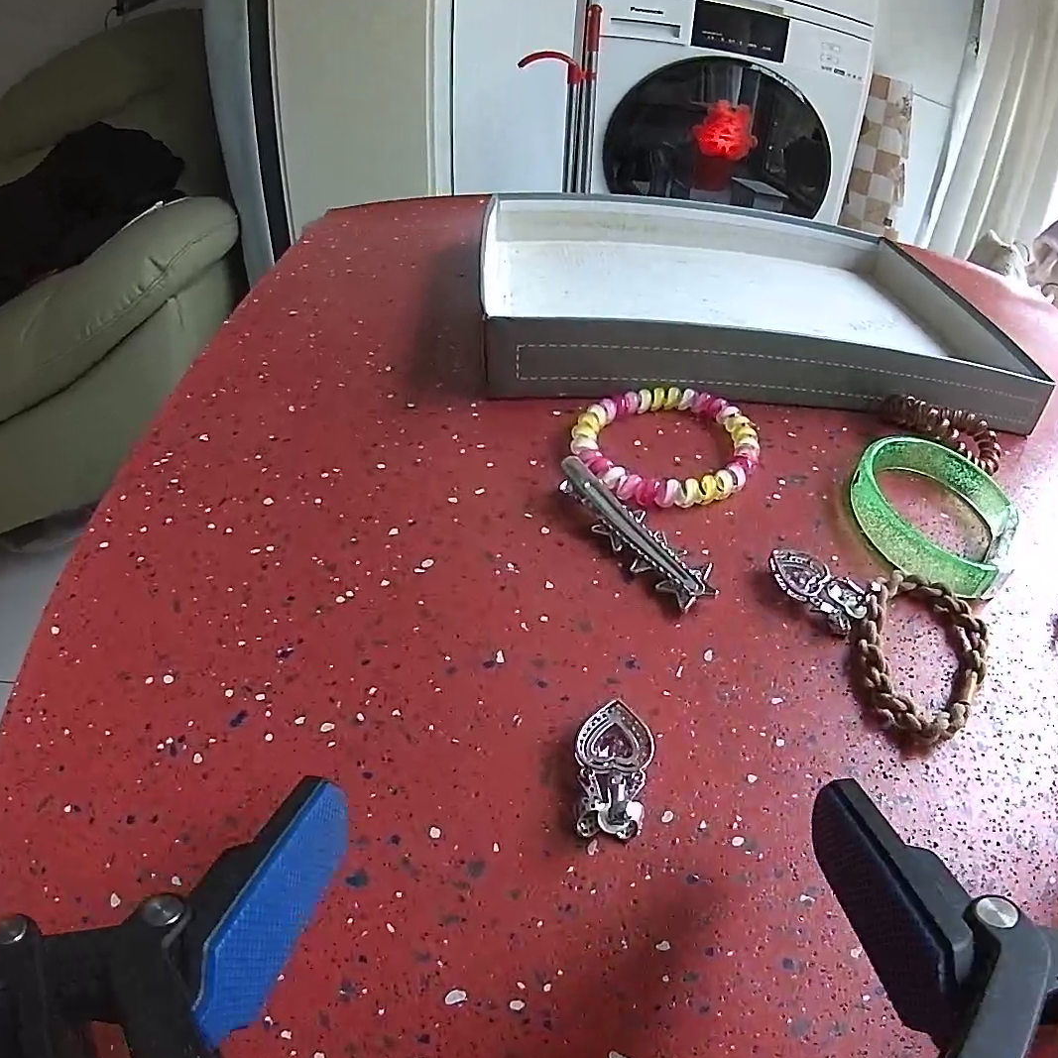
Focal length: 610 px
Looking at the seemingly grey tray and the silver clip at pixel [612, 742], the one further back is the seemingly grey tray.
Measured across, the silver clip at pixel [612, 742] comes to 16 mm.
